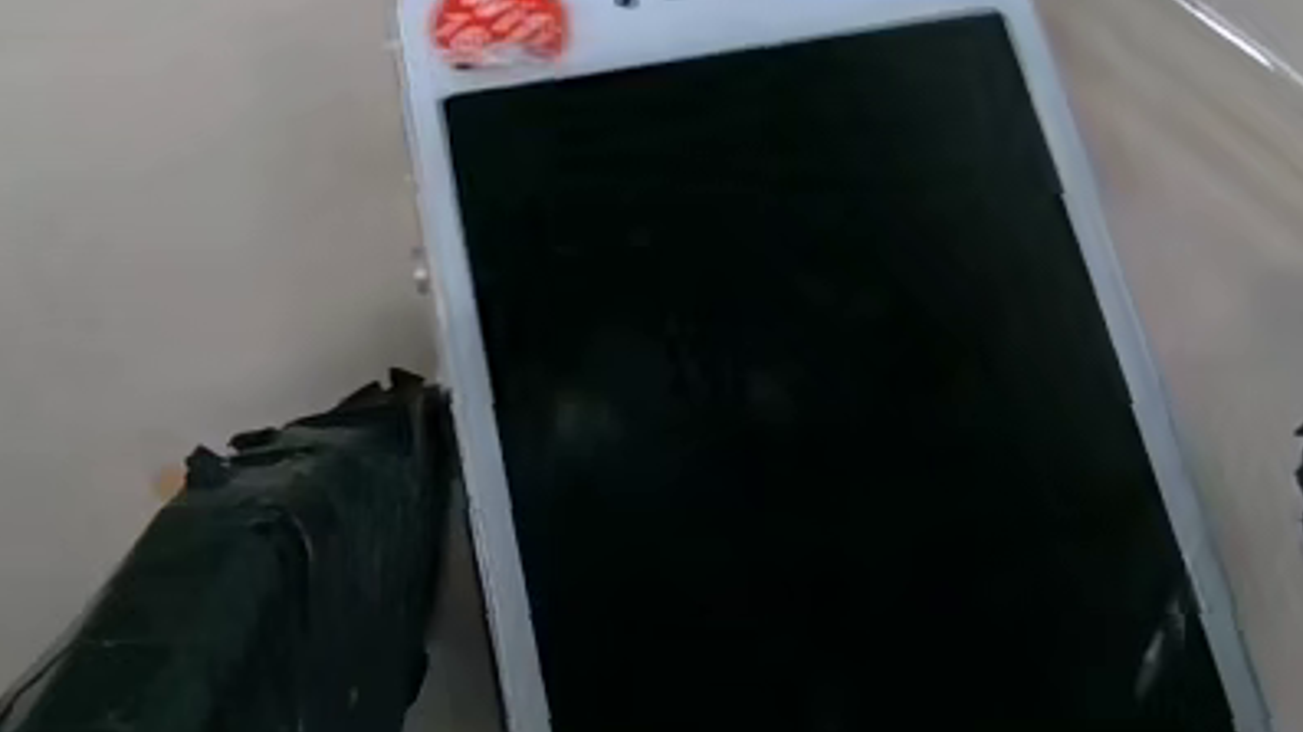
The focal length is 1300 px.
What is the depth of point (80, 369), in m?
0.104
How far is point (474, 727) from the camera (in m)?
0.103
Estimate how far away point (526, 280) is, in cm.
9.8
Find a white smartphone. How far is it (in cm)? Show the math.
Location: (848, 516)
Opposite edges: (492, 607), (1190, 487)
Size in the image = √((1190 - 492)² + (607 - 487)²) = 708 px
Physical size ≈ 5.3 cm
Distance from the camera = focal length · physical size / size in the image = 1300 · 5.3 / 708 = 9.7 cm
